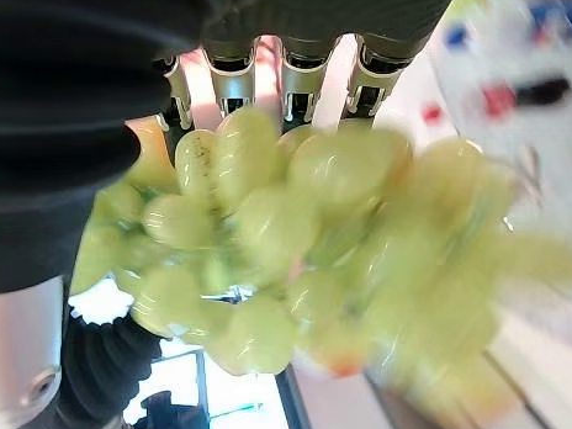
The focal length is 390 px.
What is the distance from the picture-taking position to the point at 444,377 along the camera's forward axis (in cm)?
10.1

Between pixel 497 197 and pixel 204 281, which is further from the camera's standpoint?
pixel 204 281

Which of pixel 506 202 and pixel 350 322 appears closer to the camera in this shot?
pixel 506 202

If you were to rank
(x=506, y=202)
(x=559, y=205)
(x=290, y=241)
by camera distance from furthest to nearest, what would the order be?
(x=559, y=205), (x=290, y=241), (x=506, y=202)

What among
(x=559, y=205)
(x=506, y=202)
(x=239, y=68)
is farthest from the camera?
(x=559, y=205)

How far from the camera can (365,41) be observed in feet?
0.377

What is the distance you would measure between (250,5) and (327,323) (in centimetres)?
8.2

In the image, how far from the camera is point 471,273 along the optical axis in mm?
81

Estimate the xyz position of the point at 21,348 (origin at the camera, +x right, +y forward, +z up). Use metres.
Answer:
(-0.056, 0.078, -0.028)

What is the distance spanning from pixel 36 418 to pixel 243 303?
87 millimetres

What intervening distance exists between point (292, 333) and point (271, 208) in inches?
1.52

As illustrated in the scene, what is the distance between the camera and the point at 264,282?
108 millimetres

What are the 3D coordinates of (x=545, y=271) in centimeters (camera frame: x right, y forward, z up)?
(5.5, 8.4, -1.2)

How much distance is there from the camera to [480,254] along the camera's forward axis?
0.082m

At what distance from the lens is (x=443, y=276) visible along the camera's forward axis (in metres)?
0.083

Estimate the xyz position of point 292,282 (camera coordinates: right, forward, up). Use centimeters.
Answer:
(0.2, 11.0, -2.0)

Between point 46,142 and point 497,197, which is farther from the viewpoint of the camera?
point 497,197

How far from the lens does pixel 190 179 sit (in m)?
0.097

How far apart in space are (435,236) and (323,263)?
0.034 metres

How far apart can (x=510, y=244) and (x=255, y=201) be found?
6.0 cm

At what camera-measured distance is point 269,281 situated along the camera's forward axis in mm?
108

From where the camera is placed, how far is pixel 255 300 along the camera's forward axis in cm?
10.8

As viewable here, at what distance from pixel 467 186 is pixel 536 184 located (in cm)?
76.8
